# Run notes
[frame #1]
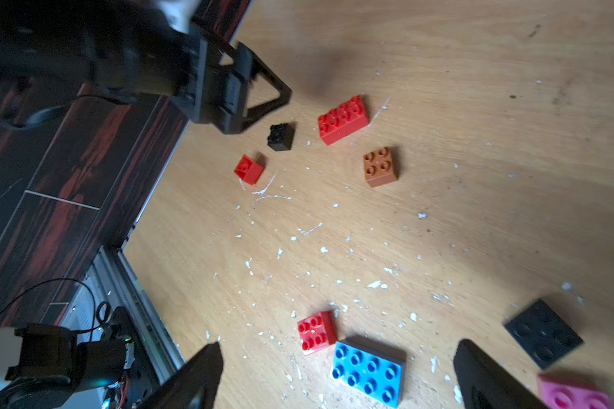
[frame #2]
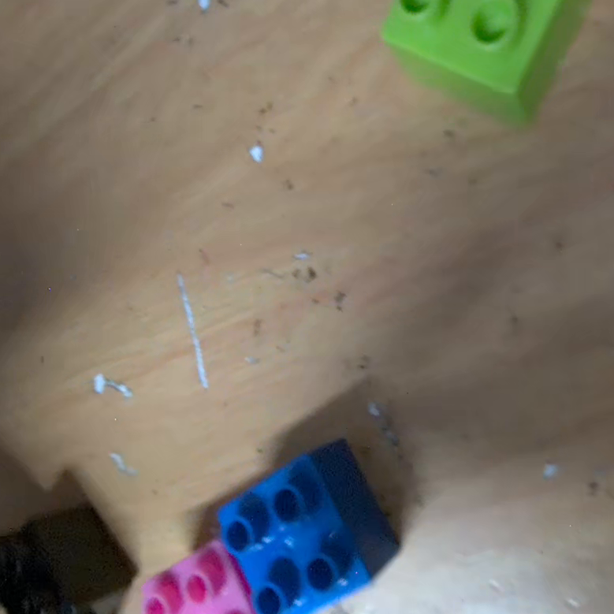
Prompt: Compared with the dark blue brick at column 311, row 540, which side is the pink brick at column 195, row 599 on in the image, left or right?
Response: left

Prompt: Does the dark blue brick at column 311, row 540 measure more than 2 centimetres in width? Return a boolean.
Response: true

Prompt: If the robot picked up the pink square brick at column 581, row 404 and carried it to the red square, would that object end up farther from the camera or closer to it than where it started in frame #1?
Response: farther

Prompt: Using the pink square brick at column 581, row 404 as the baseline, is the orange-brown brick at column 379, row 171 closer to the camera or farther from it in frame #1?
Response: farther

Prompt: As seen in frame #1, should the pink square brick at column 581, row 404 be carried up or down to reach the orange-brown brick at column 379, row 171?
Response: up

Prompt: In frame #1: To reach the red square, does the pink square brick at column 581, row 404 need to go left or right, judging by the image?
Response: left

